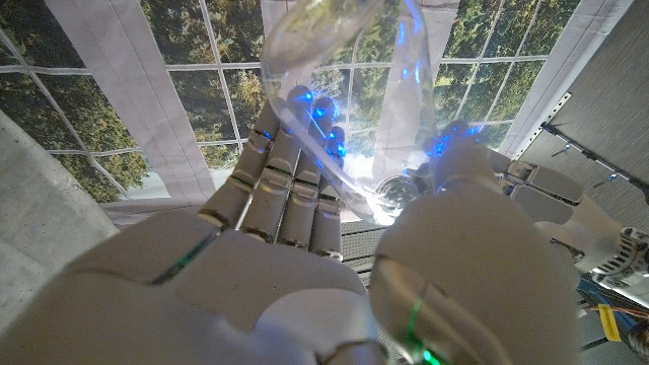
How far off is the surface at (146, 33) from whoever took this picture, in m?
0.47 meters
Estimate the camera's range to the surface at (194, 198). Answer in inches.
31 inches
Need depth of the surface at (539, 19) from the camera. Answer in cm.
63 centimeters
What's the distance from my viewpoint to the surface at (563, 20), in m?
0.65 meters
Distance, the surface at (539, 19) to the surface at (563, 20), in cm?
8 centimeters
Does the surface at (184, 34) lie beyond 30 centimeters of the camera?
Yes
